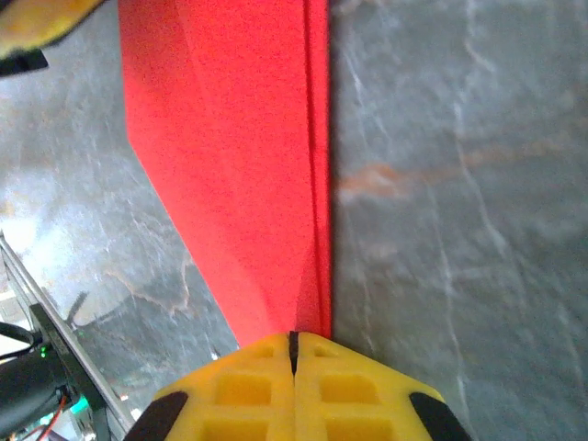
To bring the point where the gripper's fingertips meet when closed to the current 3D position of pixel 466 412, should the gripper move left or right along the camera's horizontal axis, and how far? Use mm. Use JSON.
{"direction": "right", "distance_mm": 31}

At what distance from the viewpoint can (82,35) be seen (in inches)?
5.96

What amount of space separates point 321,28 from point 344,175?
0.093 ft

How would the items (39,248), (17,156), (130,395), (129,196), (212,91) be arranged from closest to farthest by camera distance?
(212,91)
(129,196)
(130,395)
(17,156)
(39,248)

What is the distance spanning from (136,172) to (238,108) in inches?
2.90

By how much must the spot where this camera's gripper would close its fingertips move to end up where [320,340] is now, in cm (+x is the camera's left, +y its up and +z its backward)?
(-0.5, 0.6, 0.9)

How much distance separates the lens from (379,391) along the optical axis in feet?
0.21

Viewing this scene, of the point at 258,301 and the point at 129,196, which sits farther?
the point at 129,196

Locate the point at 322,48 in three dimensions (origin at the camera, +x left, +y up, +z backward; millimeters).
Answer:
(-5, 33, -69)

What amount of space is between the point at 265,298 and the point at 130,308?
4.74 inches

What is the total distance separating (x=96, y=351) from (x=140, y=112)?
215 millimetres

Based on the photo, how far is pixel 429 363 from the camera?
7.0 centimetres

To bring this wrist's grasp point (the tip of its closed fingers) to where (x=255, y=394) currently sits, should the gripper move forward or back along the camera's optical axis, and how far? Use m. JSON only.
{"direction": "back", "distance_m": 0.021}

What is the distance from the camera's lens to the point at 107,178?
16.7 cm

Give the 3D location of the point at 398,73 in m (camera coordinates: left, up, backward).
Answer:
(-0.017, 0.025, -0.061)

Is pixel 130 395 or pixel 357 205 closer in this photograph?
pixel 357 205

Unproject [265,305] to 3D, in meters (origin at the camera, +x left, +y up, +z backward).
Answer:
(0.009, -0.025, -0.101)

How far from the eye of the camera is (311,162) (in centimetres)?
7.9

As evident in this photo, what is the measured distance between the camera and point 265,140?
0.09m

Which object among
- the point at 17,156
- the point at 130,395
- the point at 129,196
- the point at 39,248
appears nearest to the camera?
the point at 129,196

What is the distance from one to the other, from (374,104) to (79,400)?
15.16 inches

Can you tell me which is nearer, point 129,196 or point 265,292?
point 265,292

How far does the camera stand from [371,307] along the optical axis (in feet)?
0.25

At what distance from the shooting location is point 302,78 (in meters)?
0.07

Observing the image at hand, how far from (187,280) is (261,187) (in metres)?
0.06

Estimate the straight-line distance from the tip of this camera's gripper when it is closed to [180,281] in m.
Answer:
0.06

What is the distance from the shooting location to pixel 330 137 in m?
0.07
